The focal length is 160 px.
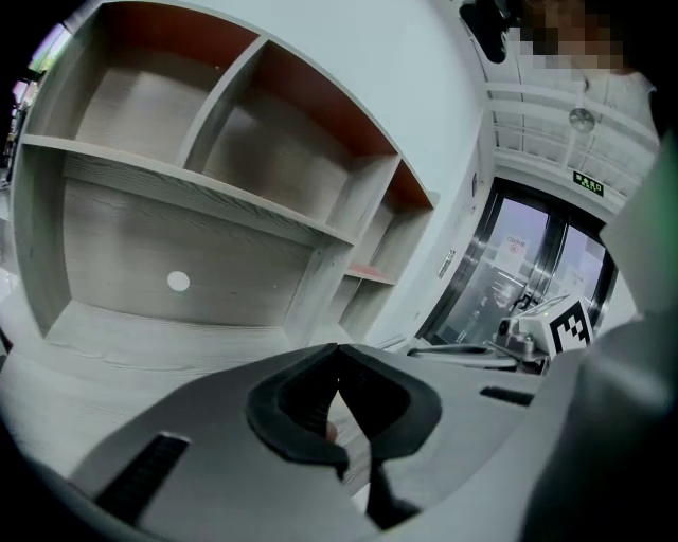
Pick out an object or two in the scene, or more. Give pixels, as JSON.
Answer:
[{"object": "glass door", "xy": [530, 276]}]

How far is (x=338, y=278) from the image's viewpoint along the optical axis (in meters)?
0.345

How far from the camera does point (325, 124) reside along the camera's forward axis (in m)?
0.277

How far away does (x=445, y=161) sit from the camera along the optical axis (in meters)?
0.607

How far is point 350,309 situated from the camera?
2.100 ft

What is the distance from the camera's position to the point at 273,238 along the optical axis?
35.7 cm

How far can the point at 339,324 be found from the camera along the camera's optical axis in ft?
2.177

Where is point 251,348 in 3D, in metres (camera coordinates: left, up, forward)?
(0.221, -0.201, 0.352)

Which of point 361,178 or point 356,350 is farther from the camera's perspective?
point 361,178

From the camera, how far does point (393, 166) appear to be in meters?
0.290

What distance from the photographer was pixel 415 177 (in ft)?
1.141

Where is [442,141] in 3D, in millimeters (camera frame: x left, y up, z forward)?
(-471, 586, 532)

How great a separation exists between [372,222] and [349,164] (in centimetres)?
21.1

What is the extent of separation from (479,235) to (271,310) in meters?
2.538

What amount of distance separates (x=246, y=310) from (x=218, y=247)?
0.622 ft

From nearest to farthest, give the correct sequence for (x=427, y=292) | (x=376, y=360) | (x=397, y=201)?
(x=376, y=360) < (x=397, y=201) < (x=427, y=292)

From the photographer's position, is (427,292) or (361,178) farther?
(427,292)

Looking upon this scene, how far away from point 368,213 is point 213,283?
14.95 inches
